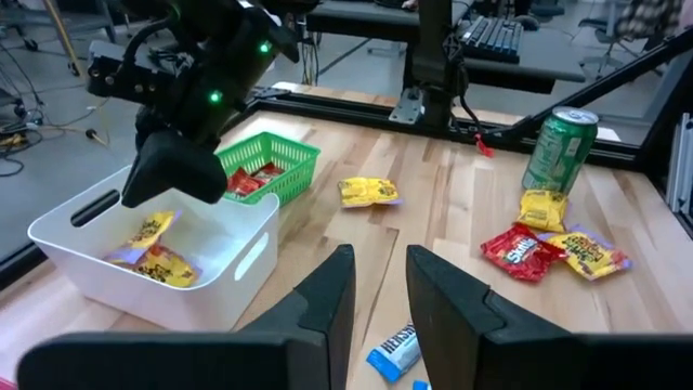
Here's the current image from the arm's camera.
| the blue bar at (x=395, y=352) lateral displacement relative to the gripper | Right by 2.8 cm. |
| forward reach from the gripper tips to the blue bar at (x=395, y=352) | 13.7 cm. |
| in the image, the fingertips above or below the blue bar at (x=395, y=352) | Above. |
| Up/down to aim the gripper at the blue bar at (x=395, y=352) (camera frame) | Down. |
